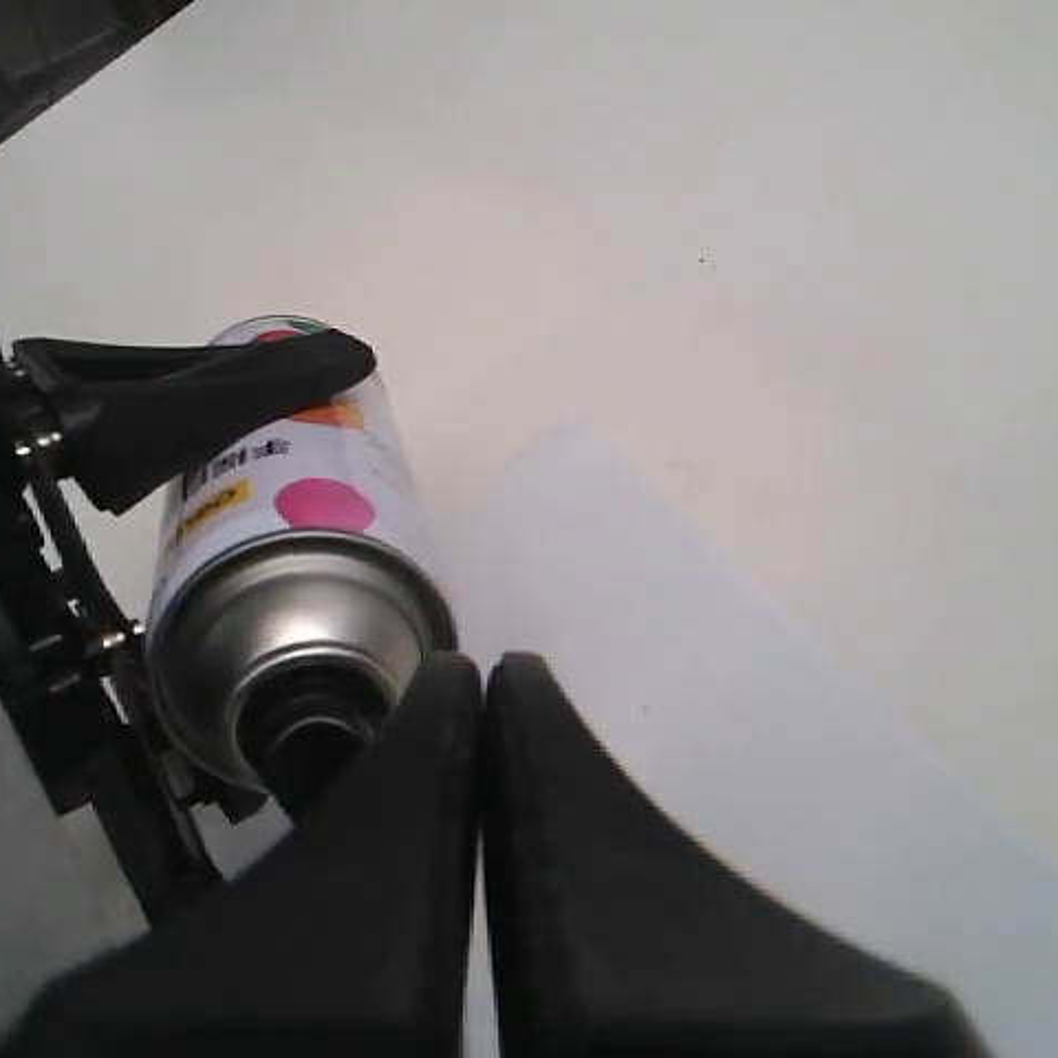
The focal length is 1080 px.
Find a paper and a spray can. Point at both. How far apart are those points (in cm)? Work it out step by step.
Paper: pixel (721, 706), depth ≈ 33.6 cm
Spray can: pixel (296, 618), depth ≈ 20.0 cm
Offset across the image ≈ 11.8 cm
Depth offset = 33.6 − 20.0 = 13.6 cm
Distance = √(offset across the image² + depth offset²) = √(11.8² + 13.6²) = 18.0 cm
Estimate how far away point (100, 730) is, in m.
0.238
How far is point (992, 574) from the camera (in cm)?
32.8
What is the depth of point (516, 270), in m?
0.498
